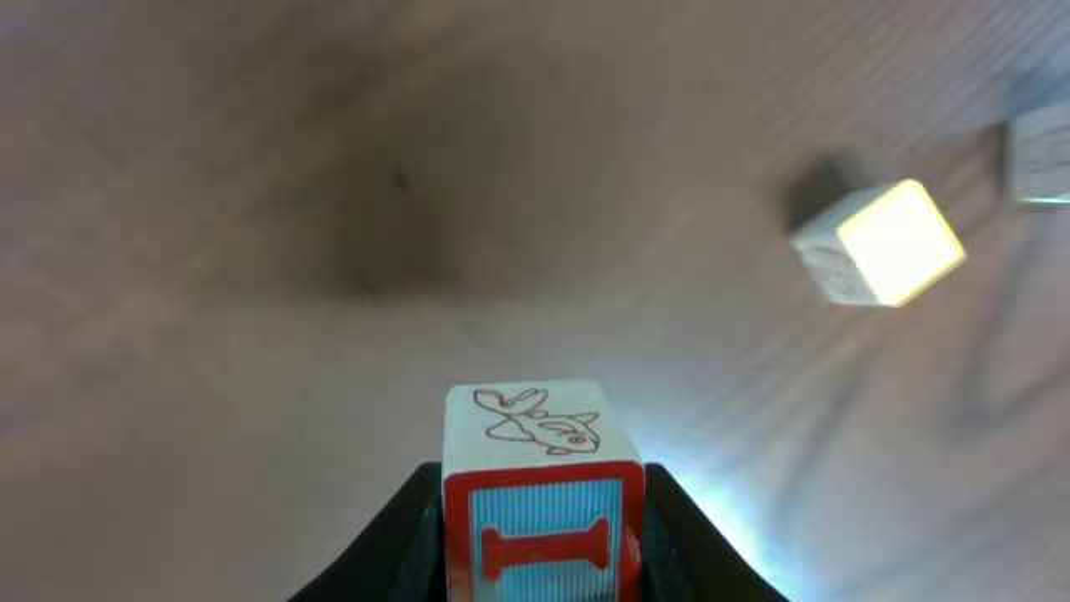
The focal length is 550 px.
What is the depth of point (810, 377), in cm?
19.4
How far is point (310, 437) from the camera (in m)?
0.184
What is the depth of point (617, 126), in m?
0.187
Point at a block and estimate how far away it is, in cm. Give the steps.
Pixel: (544, 482)
Opposite edges: (443, 492), (644, 489)
Span in the image = sqrt((644 - 443)**2 + (492 - 489)**2) = 201 px
Actual span ~ 2.8 cm
Distance from the camera = focal length * actual span / span in the image = 550 * 2.8 / 201 = 7.7 cm
